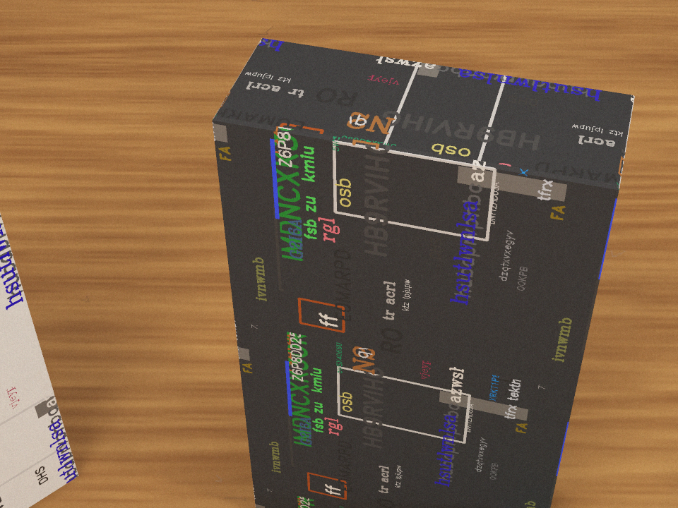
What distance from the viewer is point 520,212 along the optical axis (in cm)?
25.1

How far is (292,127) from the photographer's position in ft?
0.836

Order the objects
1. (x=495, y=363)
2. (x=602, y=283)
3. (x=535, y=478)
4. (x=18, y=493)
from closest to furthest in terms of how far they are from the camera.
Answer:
(x=495, y=363)
(x=535, y=478)
(x=18, y=493)
(x=602, y=283)

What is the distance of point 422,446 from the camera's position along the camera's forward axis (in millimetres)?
321

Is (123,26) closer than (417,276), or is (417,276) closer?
(417,276)

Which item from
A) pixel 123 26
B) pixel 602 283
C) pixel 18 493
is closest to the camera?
pixel 18 493

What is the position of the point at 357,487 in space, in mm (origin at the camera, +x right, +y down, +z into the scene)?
(6, 72, 345)

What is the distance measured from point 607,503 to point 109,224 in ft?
0.763

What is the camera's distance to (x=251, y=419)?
0.336 m

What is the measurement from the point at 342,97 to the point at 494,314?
0.214ft

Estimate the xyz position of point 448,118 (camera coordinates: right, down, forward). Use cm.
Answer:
(2.5, -3.1, 25.7)

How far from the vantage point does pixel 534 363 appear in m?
0.284

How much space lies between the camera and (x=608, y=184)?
24.0 cm

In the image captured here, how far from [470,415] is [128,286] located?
0.189 m

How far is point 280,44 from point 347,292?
64mm

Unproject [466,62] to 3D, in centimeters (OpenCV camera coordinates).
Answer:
(6.3, -9.5, 55.7)

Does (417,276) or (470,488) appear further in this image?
(470,488)

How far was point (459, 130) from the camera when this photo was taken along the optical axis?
253 millimetres

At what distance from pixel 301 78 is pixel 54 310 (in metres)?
0.209

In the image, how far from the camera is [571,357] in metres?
0.279

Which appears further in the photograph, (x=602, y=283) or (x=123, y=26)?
(x=123, y=26)

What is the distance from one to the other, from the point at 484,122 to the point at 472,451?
0.105 m

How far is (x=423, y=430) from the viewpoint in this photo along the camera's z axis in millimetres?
316
